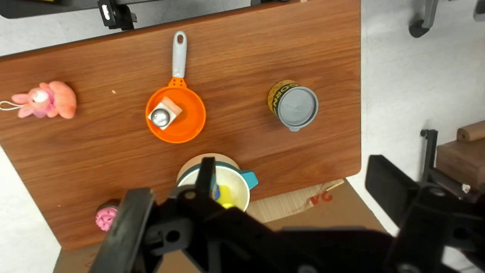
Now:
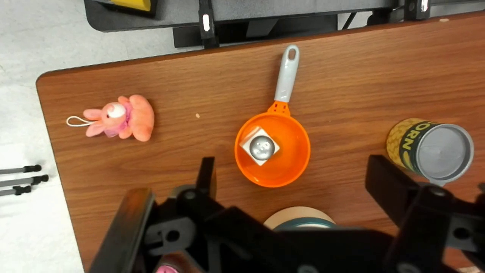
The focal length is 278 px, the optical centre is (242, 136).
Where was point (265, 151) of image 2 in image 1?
[162, 121]
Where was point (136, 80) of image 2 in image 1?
[53, 66]
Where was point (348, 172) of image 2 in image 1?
[241, 124]
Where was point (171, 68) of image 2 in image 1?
[82, 53]
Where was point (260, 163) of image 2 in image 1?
[162, 129]
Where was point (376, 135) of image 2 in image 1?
[259, 95]
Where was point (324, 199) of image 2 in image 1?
[226, 146]
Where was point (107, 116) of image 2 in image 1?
[33, 100]
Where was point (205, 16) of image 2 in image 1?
[104, 6]
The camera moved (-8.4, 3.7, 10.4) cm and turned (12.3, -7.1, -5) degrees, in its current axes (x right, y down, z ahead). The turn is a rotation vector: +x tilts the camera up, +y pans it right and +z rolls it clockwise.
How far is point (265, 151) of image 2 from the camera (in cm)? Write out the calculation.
Same point in image 1: (162, 121)
Lens distortion: small
Without the rotation = (162, 121) rotated by (-12.3, 7.1, 5) degrees = (197, 175)
Parallax in x = 197 - 265 = -68 px
Pixels from centre = 197 - 242 = -45 px
Depth = (focal length * move right - pixels from centre * move ahead) / parallax = (278 * (-8.4) - (-45) * 10.4) / (-68) = (-2335.2 - (-468)) / (-68) = -1867.2 / (-68) = 27.5 cm
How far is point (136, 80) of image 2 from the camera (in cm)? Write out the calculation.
Same point in image 1: (53, 66)
Lens distortion: small
Without the rotation = (53, 66) rotated by (-12.3, 7.1, 5) degrees = (108, 117)
Parallax in y = 117 - 80 = 37 px
Pixels from centre = 117 - 136 = -19 px
Depth = (focal length * move down - pixels from centre * move ahead) / parallax = (278 * 3.7 - (-19) * 10.4) / 37 = (1028.6 - (-197.6)) / 37 = 1226.2 / 37 = 33.1 cm
